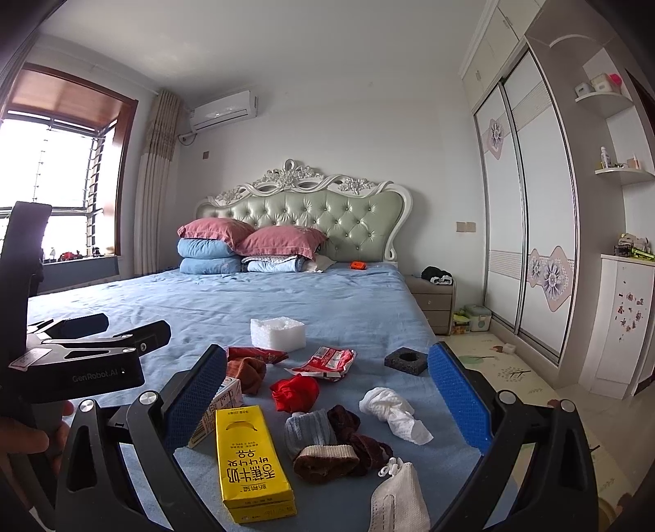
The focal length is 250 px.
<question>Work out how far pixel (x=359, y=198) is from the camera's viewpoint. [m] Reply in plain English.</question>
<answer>Looks like 2.04 m.</answer>
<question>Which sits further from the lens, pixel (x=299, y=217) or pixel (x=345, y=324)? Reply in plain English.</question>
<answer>Pixel (x=299, y=217) is farther.</answer>
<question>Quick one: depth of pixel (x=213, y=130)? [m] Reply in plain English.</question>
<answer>The camera is 2.33 m from pixel (x=213, y=130).</answer>
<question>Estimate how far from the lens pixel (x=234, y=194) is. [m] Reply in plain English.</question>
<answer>It's about 2.29 m away.</answer>
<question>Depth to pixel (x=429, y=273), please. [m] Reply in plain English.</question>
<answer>Depth: 1.90 m.</answer>
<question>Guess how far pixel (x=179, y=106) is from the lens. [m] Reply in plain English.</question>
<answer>Its depth is about 2.09 m.</answer>
